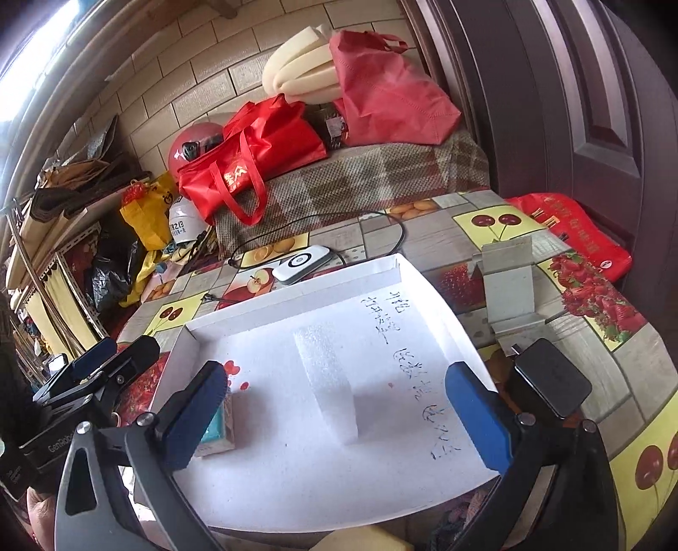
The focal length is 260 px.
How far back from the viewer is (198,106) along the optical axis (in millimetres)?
719

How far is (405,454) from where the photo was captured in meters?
0.156

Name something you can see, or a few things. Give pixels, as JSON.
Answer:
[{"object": "white foam block", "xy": [329, 382]}]

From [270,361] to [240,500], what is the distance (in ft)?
0.503

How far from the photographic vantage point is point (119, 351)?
1.326ft

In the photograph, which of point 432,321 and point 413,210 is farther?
point 413,210

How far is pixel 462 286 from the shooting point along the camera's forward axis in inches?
10.97

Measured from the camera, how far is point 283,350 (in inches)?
10.94

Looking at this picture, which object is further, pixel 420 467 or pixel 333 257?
pixel 333 257

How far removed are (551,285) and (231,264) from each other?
567 mm

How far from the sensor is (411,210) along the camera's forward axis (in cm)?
46.3

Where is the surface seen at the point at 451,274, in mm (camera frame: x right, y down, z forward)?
(143, -16, 301)

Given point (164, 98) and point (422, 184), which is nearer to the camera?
point (422, 184)

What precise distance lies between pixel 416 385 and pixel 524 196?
0.591 meters

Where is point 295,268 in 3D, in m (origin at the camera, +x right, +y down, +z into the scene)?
(-0.064, -0.029, 0.408)

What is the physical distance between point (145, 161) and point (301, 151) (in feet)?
2.670

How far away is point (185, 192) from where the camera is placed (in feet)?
1.996

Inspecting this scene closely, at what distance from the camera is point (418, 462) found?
0.485 feet
